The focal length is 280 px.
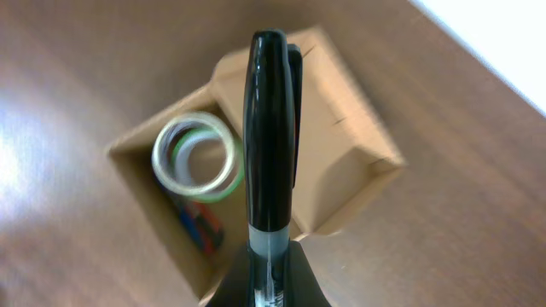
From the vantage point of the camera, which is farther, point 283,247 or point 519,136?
point 519,136

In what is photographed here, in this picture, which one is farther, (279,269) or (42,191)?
(42,191)

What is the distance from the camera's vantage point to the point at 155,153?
0.299m

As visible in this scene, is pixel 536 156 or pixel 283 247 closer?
pixel 283 247

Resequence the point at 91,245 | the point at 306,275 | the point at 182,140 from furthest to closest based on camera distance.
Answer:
the point at 91,245 > the point at 182,140 > the point at 306,275

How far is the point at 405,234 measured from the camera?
39.3 cm

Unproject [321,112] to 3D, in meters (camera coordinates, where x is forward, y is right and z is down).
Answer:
(0.344, 0.063, -0.049)

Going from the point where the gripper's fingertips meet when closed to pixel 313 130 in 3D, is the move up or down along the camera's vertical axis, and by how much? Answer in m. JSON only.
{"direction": "up", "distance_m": 0.061}

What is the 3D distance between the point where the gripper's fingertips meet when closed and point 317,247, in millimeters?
317

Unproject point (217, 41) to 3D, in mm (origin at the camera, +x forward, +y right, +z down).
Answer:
(413, -80, -167)

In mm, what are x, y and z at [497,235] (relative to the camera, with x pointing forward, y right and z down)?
(395, 328, 120)

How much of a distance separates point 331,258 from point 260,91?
0.371m

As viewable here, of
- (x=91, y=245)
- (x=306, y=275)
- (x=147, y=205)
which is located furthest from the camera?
(x=91, y=245)

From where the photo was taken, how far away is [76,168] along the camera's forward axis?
39.2 centimetres

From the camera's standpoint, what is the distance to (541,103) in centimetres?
40.0

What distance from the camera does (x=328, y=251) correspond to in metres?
0.389

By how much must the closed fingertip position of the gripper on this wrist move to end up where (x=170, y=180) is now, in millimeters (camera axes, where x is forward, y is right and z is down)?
(216, -113, -4)

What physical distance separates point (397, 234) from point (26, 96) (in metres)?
0.572

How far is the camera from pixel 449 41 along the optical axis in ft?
1.377

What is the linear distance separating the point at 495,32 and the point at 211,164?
0.423 metres

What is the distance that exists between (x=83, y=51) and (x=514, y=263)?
69.9cm

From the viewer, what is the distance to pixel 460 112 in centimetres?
41.0

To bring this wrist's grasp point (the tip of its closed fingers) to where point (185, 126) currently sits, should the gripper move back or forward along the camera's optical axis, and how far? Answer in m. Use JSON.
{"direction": "forward", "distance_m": 0.238}

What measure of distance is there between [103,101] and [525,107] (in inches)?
24.73

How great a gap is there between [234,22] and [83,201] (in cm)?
34.0

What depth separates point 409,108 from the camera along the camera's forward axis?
1.343 ft

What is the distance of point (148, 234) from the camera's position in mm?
386
